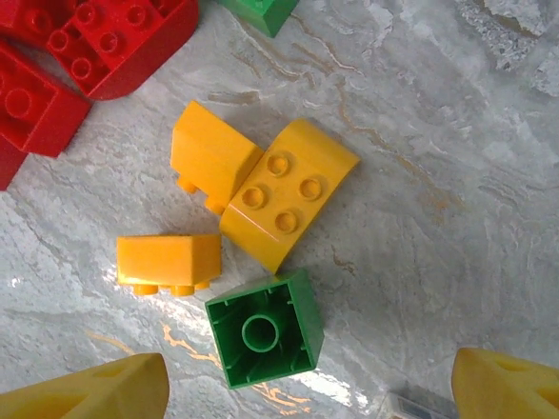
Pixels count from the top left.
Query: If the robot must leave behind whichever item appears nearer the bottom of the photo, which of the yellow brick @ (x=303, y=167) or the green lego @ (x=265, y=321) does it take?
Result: the yellow brick
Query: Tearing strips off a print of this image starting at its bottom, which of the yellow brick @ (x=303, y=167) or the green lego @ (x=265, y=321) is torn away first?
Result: the green lego
